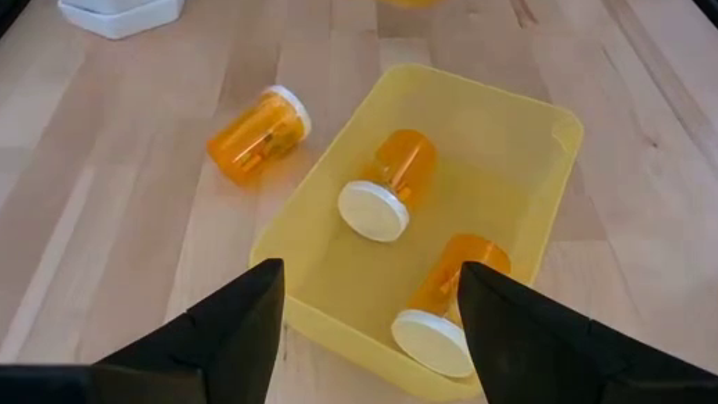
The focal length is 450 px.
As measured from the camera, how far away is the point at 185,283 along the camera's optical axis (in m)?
0.277

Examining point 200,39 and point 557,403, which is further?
point 200,39

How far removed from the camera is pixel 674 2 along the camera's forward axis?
1.605 feet

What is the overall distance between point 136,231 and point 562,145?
0.283 meters

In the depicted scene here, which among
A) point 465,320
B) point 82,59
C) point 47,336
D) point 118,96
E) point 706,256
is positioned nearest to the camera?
point 465,320

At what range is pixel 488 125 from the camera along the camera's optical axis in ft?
1.015

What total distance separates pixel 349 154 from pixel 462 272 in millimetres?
196

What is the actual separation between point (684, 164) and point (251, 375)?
381mm

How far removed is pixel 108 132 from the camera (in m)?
0.357

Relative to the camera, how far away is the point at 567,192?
32.9 centimetres

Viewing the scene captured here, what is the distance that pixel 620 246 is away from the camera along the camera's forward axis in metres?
0.304

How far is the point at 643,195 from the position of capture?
13.00 inches

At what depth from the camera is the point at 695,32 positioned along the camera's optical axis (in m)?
0.456

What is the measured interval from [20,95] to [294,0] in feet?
0.926

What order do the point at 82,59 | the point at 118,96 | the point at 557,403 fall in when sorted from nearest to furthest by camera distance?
the point at 557,403 → the point at 118,96 → the point at 82,59

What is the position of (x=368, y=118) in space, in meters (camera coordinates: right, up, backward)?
(0.006, 0.055, -0.298)

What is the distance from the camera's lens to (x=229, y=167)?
12.08 inches

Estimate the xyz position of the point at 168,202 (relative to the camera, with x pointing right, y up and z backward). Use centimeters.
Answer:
(-13.8, 0.0, -31.6)

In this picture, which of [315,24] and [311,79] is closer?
[311,79]

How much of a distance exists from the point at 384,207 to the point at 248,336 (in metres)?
0.198

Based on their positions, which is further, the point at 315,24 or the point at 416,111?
the point at 315,24

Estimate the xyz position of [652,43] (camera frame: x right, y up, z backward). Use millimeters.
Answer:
(280, 151, -443)

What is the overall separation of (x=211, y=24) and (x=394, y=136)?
266 millimetres
